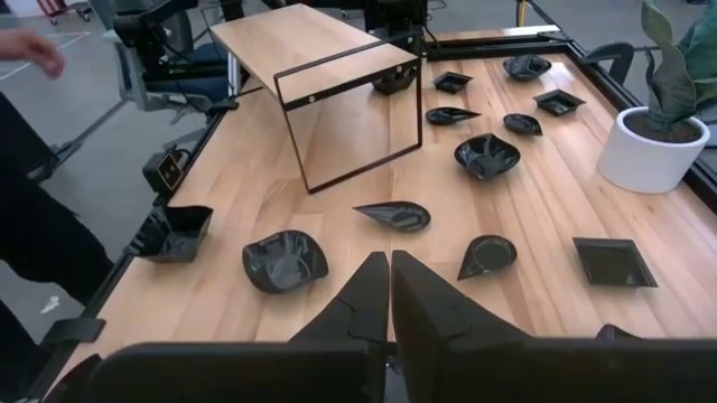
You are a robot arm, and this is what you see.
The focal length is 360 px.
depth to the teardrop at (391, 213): 18.0 inches.
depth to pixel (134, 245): 17.7 inches.
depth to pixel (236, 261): 17.6 inches.
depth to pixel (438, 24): 131.0 inches.
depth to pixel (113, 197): 76.4 inches.
